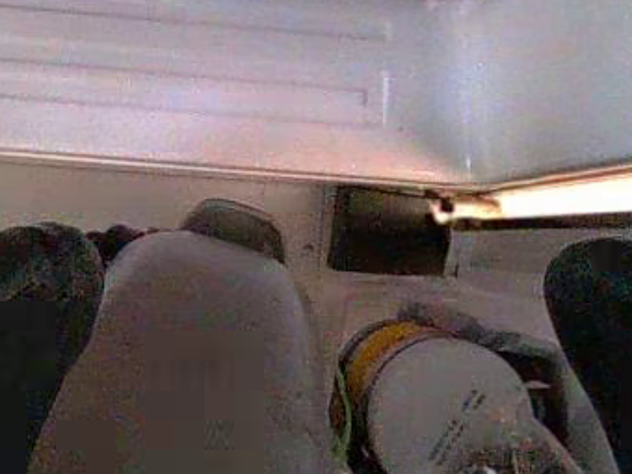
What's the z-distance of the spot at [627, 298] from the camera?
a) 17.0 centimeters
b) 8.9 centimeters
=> b
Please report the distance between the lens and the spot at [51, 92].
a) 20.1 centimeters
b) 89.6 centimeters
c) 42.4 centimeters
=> c
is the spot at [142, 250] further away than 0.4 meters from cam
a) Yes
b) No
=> b
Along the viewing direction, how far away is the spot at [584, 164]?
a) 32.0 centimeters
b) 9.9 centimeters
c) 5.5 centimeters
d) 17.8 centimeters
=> a
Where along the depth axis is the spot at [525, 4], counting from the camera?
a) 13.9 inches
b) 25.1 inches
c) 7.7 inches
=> a
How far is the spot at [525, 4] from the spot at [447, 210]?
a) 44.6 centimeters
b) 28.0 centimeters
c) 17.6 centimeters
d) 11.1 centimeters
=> c
